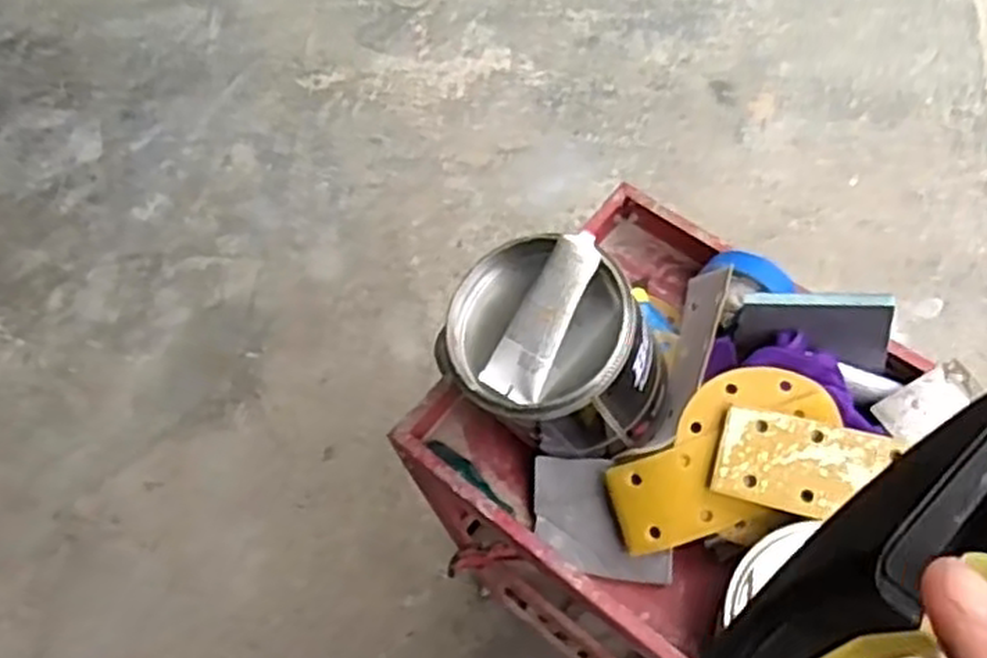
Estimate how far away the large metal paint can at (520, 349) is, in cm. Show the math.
Edges: (434, 359), (661, 359)
Physical span: about 18.7 cm
Apparent span = 661 - 434 = 227 px
Focal length: about 860 px
Distance from the camera = focal length * physical span / apparent span = 860 * 18.7 / 227 = 70.8 cm
